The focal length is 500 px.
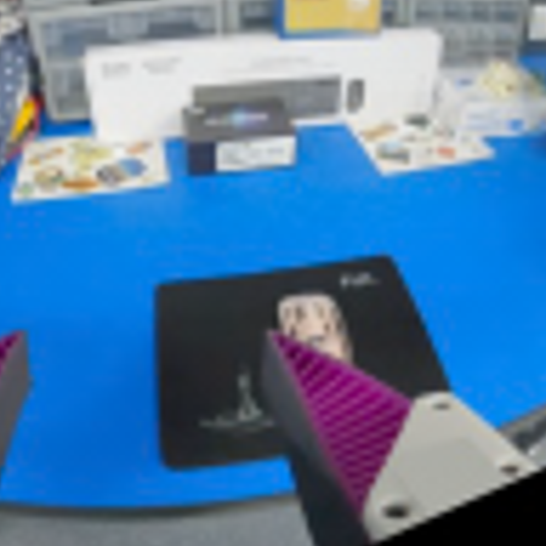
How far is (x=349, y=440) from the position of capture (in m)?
0.11

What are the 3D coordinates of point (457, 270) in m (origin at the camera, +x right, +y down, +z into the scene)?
(0.216, 0.008, 0.550)

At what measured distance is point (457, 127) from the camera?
723 mm

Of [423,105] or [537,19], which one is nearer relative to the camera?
[423,105]

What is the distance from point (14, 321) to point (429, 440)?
46.7 centimetres

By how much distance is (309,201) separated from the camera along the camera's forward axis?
24.50 inches

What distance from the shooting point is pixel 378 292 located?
52.4cm

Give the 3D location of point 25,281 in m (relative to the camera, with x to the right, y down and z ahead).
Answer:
(-0.267, 0.018, 0.502)

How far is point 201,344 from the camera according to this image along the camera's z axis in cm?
46.8

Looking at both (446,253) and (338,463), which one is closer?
(338,463)

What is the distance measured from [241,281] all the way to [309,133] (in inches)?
12.33

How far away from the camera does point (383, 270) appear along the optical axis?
545 millimetres

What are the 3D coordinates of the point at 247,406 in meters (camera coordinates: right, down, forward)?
(-0.017, 0.118, 0.428)

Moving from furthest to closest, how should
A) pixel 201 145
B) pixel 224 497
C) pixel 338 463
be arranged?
1. pixel 201 145
2. pixel 224 497
3. pixel 338 463

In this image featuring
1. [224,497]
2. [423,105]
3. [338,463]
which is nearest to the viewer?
[338,463]

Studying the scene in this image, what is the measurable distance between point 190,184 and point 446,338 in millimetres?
373

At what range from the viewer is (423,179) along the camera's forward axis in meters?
0.66

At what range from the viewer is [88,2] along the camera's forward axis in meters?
0.59

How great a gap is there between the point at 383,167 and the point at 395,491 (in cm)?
63.1

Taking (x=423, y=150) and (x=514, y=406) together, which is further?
(x=423, y=150)

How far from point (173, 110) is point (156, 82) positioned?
0.169 ft

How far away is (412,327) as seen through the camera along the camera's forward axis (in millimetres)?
492

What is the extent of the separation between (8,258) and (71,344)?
153 millimetres
